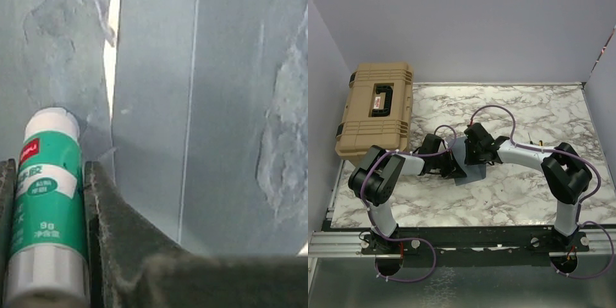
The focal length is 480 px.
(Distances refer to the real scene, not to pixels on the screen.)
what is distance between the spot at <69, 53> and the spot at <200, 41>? around 4 cm
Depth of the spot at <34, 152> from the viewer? around 13 cm
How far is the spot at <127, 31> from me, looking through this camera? around 15 cm
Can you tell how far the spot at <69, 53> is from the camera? around 15 cm
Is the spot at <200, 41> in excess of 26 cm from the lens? no
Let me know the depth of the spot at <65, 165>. around 13 cm
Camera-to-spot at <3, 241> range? around 10 cm
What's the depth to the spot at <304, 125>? around 16 cm
